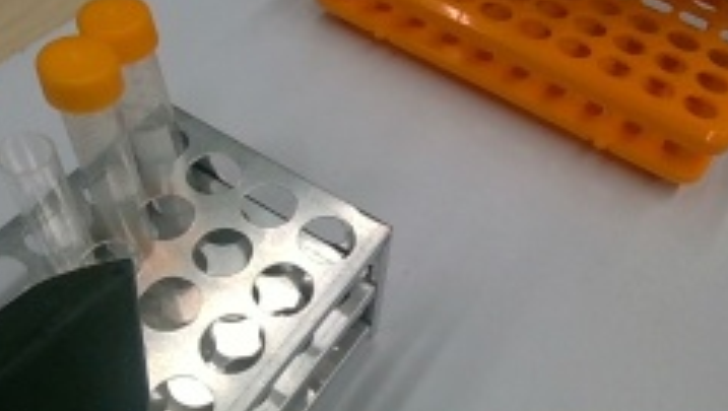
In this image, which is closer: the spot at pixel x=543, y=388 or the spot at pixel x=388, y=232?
spot at pixel x=388, y=232
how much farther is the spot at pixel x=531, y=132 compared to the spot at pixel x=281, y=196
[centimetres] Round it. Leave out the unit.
13
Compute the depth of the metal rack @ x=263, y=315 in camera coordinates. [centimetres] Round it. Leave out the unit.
20
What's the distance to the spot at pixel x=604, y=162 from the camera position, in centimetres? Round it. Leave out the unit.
35
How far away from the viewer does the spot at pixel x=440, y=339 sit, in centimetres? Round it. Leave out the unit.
28
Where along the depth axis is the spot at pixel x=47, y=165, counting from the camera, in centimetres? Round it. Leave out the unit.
19
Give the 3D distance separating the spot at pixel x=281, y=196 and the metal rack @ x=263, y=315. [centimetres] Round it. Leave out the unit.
5
